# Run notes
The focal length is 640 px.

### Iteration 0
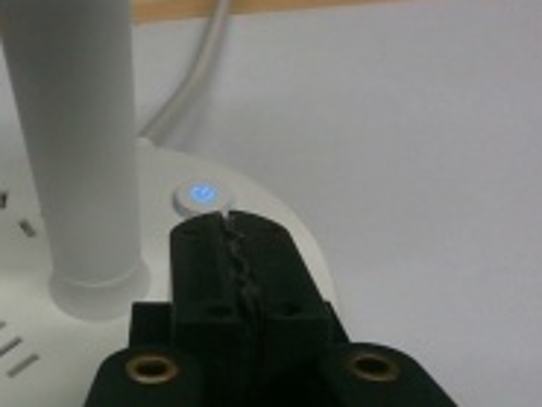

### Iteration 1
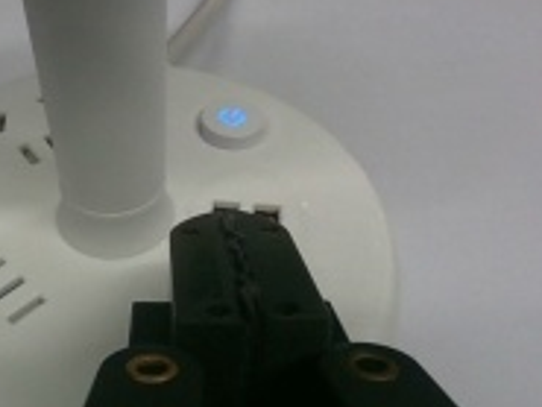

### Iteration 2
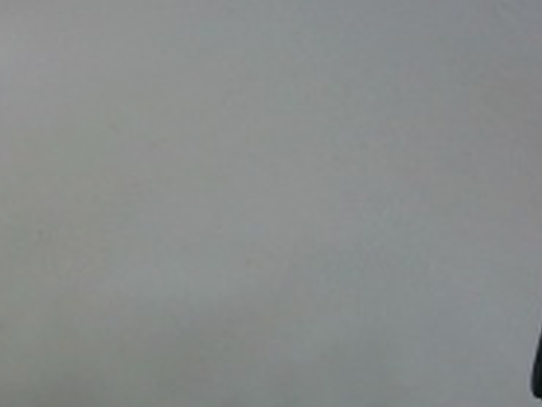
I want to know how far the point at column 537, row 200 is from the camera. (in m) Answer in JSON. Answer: {"answer_m": 0.239}
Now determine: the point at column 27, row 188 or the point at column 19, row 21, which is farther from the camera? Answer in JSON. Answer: {"answer": "point at column 19, row 21"}
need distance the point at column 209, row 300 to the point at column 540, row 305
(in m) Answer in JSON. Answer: {"answer_m": 0.103}
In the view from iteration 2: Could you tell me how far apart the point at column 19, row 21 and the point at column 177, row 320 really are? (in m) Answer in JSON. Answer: {"answer_m": 0.140}
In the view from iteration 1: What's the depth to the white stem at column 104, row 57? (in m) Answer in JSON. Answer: {"answer_m": 0.093}
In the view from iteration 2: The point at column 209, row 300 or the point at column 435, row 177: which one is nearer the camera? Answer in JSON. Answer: {"answer": "point at column 209, row 300"}
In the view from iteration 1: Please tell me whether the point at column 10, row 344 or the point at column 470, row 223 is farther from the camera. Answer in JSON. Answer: {"answer": "point at column 470, row 223"}
